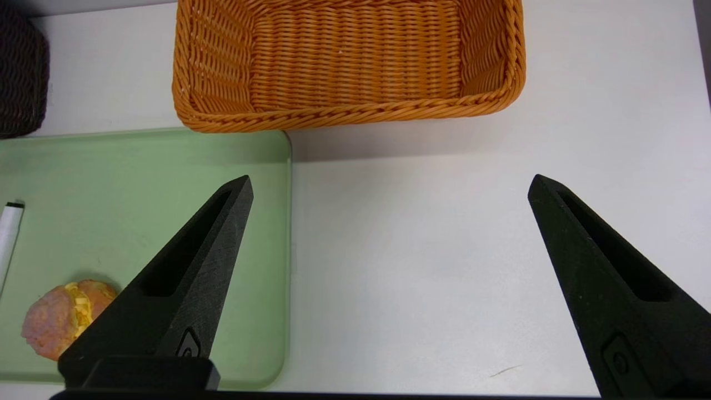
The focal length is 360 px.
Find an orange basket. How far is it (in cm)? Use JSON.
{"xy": [290, 64], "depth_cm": 39.2}
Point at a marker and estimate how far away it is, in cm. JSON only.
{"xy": [11, 217], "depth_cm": 40.3}
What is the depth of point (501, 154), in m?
0.360
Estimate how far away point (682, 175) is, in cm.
33.5
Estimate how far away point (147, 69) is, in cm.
42.8
